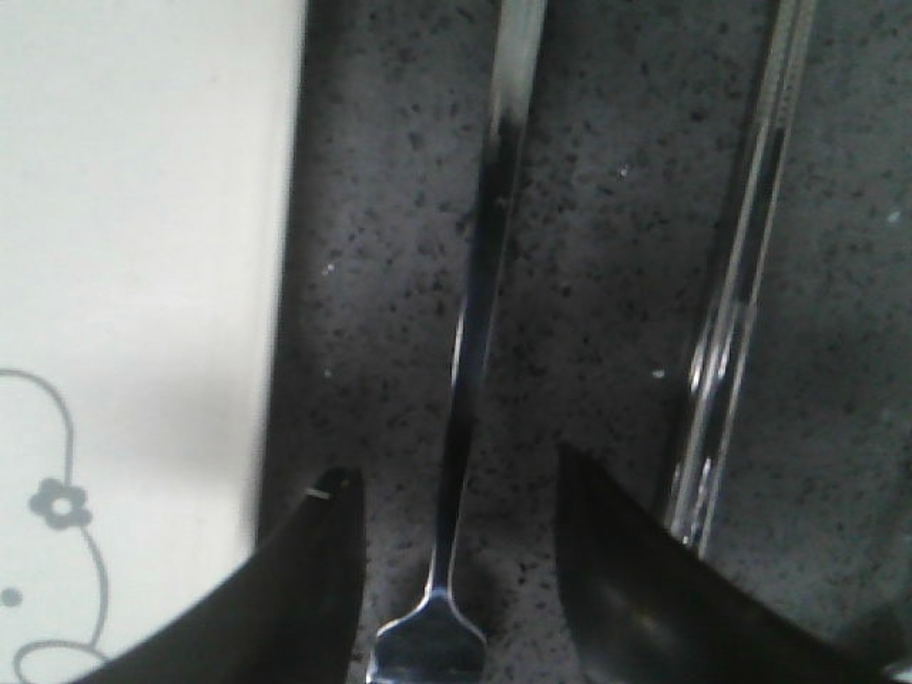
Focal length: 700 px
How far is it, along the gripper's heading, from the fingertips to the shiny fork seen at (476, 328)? Approximately 3.8 centimeters.
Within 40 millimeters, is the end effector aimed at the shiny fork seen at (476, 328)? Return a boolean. True
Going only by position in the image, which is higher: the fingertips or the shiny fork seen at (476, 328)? The shiny fork seen at (476, 328).
